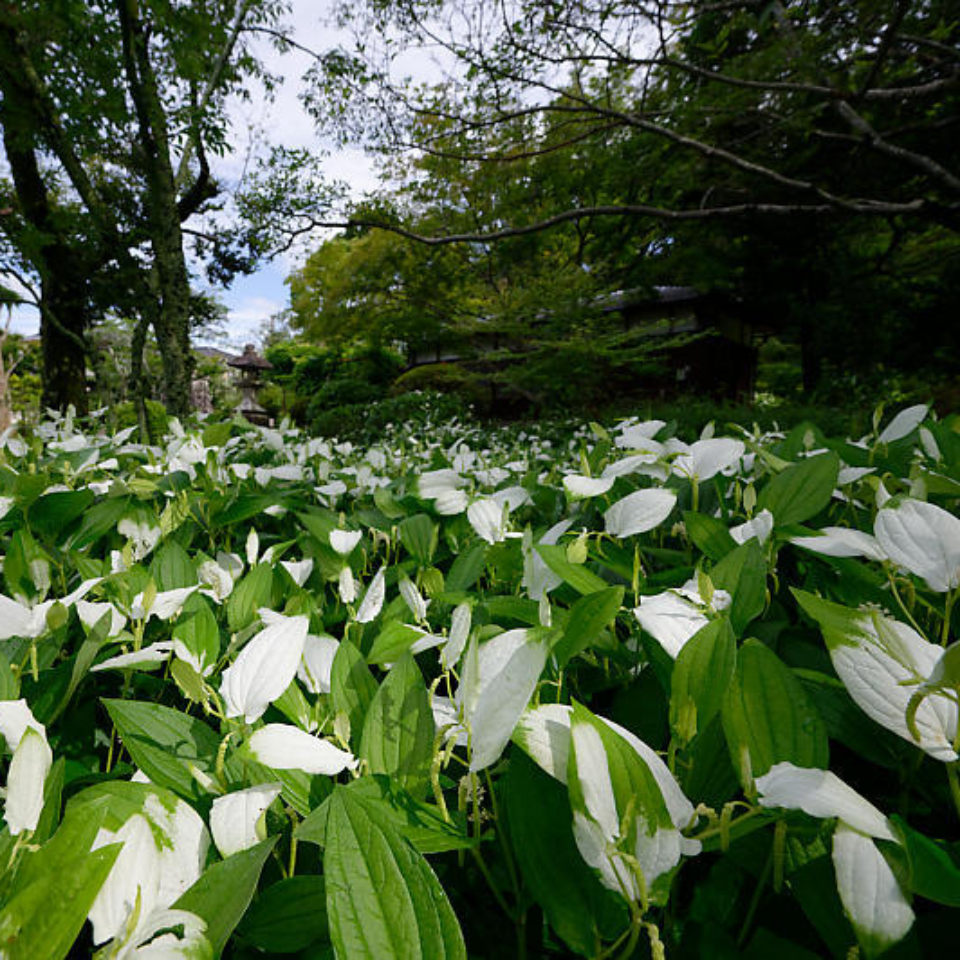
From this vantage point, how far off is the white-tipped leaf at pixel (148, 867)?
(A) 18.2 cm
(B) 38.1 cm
B
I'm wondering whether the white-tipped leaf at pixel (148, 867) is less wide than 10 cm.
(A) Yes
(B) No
A
